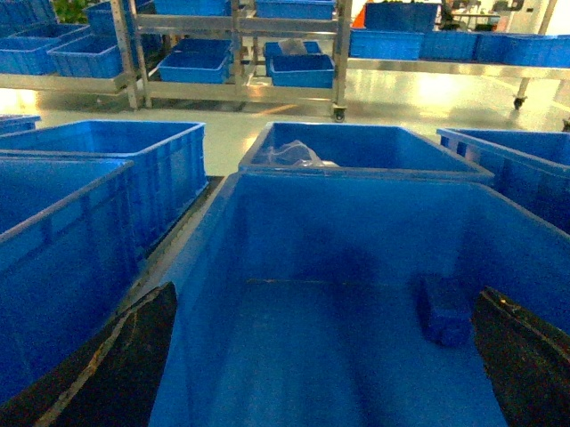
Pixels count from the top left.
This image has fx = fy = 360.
Measured from the camera, the spot at pixel (340, 338) is 409 mm away.
The estimated depth of the spot at pixel (263, 350) from the camera is 390 mm.
distance from the spot at pixel (340, 338) to the spot at pixel (76, 286) is roughly 286 mm
From where the picture was taken, the spot at pixel (148, 302) is about 86 mm away.
The image puts the spot at pixel (358, 350) at a depth of 393 mm.
Between the spot at pixel (358, 350) and the spot at pixel (263, 350), the distance is 104 mm.
